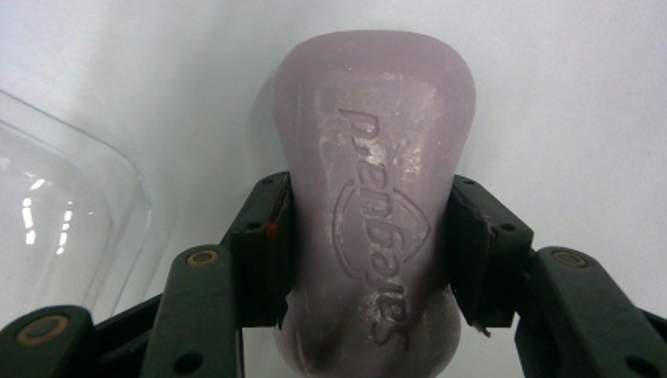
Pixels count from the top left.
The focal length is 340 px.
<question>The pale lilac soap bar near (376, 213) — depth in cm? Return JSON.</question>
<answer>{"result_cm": 7.2}</answer>
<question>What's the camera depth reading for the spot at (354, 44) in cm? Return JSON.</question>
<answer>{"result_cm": 7.7}</answer>
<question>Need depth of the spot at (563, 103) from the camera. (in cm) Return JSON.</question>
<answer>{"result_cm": 10.5}</answer>
